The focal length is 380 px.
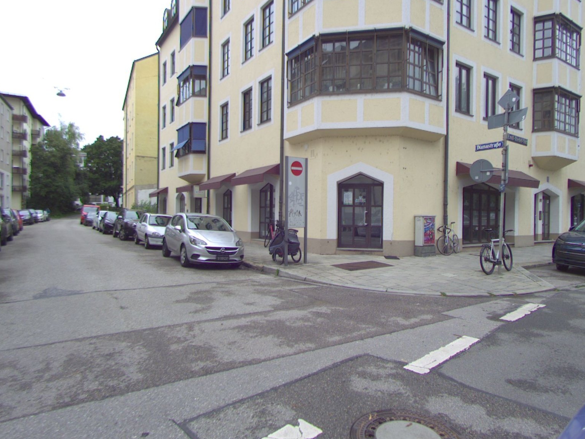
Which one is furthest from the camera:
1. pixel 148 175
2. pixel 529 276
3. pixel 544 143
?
pixel 148 175

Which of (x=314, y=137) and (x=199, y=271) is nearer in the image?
(x=199, y=271)

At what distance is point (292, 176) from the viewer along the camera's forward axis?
1041 cm

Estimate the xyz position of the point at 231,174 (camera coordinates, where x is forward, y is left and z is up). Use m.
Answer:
(18.36, 2.98, 2.09)

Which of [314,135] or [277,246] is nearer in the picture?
[277,246]

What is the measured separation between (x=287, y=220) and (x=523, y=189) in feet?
39.7

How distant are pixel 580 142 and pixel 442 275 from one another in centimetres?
1426

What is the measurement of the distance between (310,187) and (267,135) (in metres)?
3.95

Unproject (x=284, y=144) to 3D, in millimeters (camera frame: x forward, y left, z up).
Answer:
(14662, 327, 2802)

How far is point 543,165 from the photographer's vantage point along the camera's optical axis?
57.3ft

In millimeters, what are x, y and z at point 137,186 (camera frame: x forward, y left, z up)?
(39895, 16391, 3326)

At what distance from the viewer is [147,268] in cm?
966

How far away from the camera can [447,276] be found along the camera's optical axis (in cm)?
919

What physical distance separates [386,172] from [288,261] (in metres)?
4.35

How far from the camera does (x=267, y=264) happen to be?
34.2 ft

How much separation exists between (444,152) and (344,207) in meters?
4.13

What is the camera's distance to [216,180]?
731 inches

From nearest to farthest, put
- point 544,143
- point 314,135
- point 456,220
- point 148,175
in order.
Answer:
point 314,135 → point 456,220 → point 544,143 → point 148,175

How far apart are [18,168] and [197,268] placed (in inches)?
2624

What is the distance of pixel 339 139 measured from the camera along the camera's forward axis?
41.0ft

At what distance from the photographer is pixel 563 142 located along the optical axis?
16.9 meters

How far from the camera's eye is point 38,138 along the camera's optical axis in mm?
76621

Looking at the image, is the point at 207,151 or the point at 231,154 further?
the point at 207,151
